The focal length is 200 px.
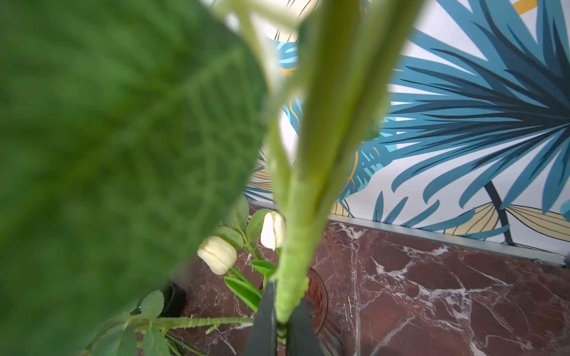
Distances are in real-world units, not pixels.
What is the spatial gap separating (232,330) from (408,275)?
0.41 m

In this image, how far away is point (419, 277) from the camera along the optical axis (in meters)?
0.43

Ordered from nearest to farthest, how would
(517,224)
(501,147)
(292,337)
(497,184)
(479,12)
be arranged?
(292,337), (479,12), (501,147), (497,184), (517,224)

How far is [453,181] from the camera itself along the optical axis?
0.41 metres

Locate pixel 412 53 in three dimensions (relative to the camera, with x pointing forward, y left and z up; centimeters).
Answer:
(31.0, -20.6, 17.6)

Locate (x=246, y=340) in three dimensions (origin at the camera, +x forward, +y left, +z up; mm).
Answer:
(442, 74, -342)

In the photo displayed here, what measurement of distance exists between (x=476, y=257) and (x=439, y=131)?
27.6 centimetres

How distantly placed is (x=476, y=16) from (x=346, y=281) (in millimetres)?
482

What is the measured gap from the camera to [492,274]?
1.297 ft

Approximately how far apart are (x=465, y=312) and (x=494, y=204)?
20.3 cm

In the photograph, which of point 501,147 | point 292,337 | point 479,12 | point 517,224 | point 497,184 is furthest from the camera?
point 517,224

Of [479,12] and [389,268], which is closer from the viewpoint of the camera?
[479,12]

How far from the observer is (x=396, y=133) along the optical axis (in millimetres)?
397

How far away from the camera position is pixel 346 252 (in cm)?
51.4

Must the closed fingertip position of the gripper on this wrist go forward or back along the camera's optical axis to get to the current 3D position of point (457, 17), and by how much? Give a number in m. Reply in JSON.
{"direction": "forward", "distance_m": 0.171}

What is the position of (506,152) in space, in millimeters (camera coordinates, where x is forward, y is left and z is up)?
(337, -382, 35)

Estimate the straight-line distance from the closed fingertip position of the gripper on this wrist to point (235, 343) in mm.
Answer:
471

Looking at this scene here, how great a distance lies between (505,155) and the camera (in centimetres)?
33.9

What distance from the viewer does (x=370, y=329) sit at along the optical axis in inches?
15.46

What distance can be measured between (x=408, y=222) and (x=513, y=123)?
11.25 inches

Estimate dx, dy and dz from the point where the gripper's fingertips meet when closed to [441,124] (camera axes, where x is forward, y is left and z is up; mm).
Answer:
(258, -284, 134)

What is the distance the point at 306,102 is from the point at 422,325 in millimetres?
492

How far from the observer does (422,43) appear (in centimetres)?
29.8

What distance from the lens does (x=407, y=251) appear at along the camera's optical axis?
0.47m

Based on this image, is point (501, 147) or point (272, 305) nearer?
point (272, 305)

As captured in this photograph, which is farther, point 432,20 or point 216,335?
point 216,335

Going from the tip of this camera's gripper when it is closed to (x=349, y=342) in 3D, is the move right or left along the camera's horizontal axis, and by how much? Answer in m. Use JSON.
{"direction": "right", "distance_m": 0.135}
